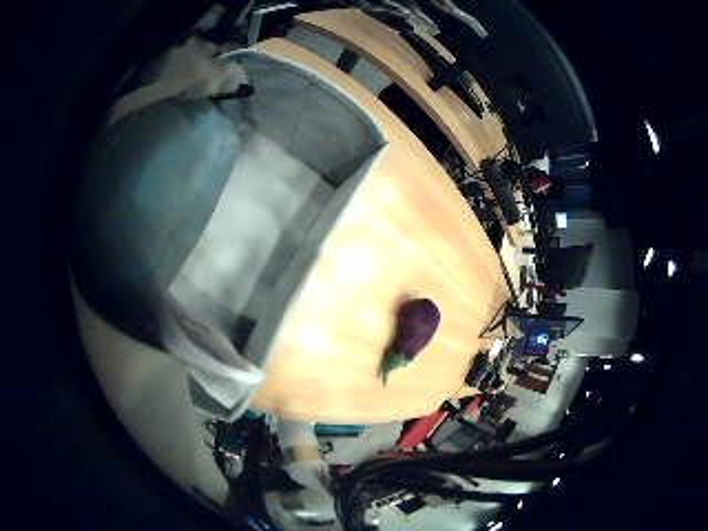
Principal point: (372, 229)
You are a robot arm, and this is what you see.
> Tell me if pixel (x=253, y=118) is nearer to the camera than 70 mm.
No
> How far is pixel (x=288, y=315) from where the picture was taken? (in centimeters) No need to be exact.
11 cm
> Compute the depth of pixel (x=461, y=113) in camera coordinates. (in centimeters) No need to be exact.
42 cm
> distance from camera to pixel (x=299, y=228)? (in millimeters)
250 mm
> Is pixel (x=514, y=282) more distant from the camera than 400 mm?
Yes
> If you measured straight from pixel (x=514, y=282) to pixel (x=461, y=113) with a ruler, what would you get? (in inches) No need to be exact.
43 in
